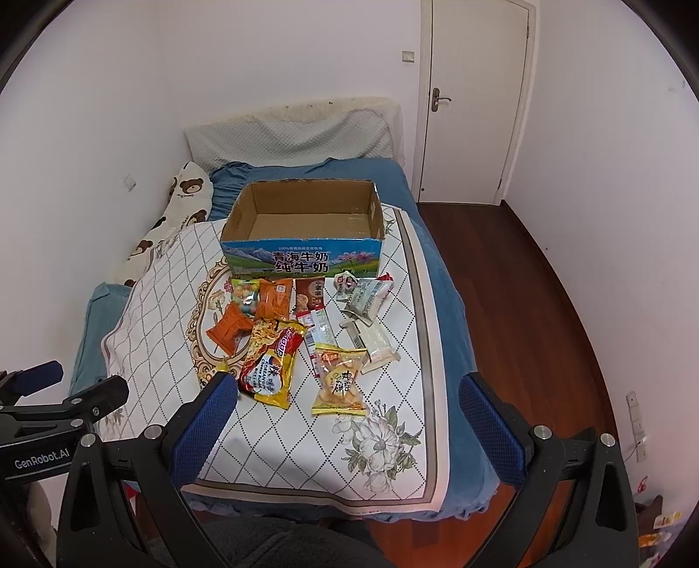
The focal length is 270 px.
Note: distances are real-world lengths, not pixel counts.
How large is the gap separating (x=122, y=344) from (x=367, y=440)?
0.637 meters

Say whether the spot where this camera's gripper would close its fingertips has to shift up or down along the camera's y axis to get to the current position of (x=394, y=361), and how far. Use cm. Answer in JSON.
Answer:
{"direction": "down", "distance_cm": 8.3}

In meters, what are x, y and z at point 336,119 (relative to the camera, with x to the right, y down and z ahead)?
(-0.072, -1.200, 1.547)

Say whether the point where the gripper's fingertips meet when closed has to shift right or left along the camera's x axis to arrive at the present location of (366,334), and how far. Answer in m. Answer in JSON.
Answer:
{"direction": "right", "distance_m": 0.036}

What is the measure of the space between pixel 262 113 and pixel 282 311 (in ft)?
5.469

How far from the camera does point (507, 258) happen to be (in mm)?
1764

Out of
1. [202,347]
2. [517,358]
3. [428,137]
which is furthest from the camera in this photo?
[428,137]

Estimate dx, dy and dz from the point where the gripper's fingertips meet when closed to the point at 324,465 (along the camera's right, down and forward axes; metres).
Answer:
(-0.040, 0.254, 0.266)

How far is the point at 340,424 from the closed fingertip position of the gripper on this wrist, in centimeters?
34.4

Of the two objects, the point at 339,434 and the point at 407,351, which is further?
the point at 407,351

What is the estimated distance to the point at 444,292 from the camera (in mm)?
554

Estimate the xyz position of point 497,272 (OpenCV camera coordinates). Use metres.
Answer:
(1.060, -0.167, 1.682)

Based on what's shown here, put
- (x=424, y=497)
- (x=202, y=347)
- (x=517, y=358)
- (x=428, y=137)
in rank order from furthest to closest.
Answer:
(x=428, y=137) > (x=517, y=358) > (x=202, y=347) > (x=424, y=497)

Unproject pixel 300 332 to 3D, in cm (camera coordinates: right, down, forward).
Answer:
(-8.6, 6.6, 49.3)

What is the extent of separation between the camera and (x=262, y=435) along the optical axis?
16.25 inches

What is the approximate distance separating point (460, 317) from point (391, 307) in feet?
0.509

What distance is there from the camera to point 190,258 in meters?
0.648

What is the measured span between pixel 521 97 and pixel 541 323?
176.5cm

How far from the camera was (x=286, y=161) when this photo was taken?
1.742 m

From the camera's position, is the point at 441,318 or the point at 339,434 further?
the point at 441,318

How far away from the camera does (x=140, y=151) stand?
105.3 centimetres

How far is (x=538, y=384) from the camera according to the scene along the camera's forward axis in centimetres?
117.2

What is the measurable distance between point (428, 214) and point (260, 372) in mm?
1988

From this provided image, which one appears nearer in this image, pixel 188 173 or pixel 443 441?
pixel 443 441

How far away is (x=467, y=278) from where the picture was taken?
1.655 metres

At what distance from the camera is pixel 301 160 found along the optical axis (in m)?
1.739

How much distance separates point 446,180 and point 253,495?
2401mm
